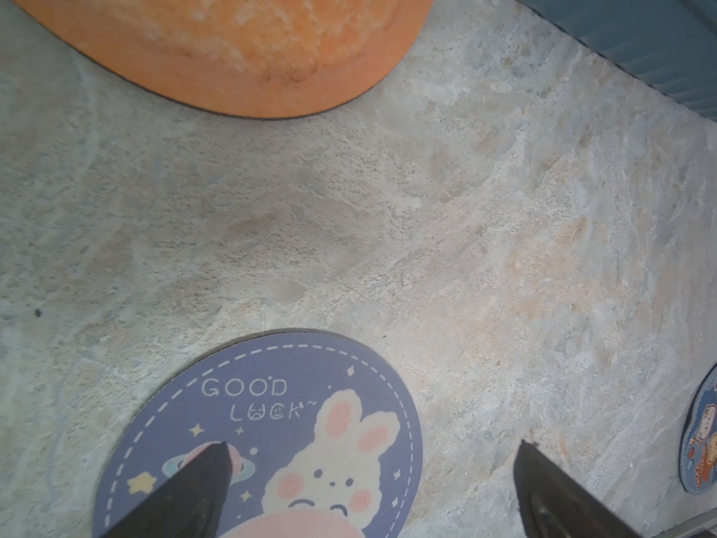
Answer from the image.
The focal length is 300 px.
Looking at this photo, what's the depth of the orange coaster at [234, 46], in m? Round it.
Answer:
0.14
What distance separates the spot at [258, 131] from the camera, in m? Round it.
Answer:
0.14
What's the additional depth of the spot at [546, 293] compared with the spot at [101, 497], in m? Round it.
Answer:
0.08
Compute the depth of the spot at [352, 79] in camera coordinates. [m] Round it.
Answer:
0.15
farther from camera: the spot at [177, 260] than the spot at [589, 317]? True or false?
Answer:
false
